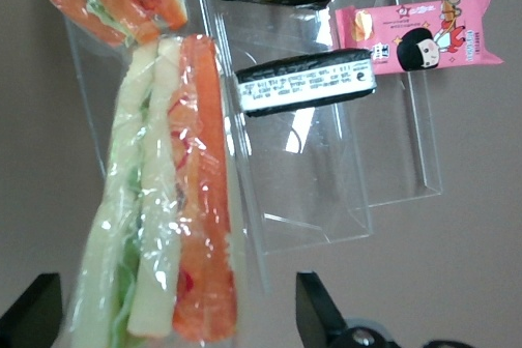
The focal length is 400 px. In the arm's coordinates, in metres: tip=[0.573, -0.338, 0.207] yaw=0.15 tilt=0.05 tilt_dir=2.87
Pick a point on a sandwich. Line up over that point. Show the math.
Sandwich: pixel (162, 222)
Going straight down, the gripper lands at: (182, 276)
Gap right in the picture ~ -0.004 m
Gap up in the picture ~ 0.028 m
Picture right, in the arm's axes = (cos(yaw), sin(yaw)) = (cos(0.15), sin(0.15)) = (0.989, 0.149)
Picture up, in the arm's axes = (-sin(yaw), cos(yaw)) = (-0.149, 0.989)
Move = gap right * picture right + gap up * picture up = -0.004 * (0.989, 0.149) + 0.028 * (-0.149, 0.989) = (-0.008, 0.027) m
New position = tip + move = (0.573, -0.338) + (-0.008, 0.027) = (0.565, -0.311) m
Distance to move = sqrt((-0.008)**2 + 0.027**2) = 0.028 m
Lined up to begin with (within 0.02 m)? 0.028 >= 0.02, so no
